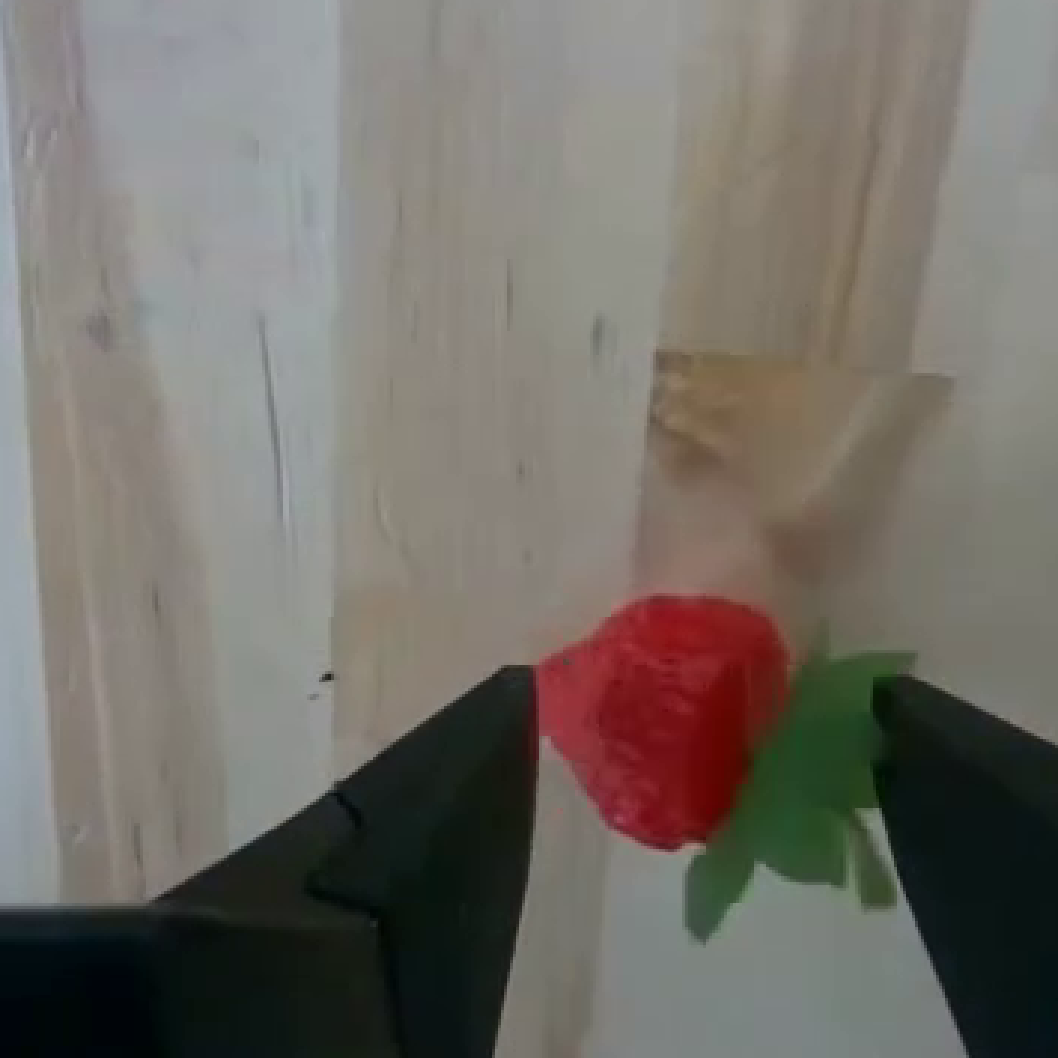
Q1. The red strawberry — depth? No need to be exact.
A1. 12 cm

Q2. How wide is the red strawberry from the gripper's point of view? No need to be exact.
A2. 3 cm

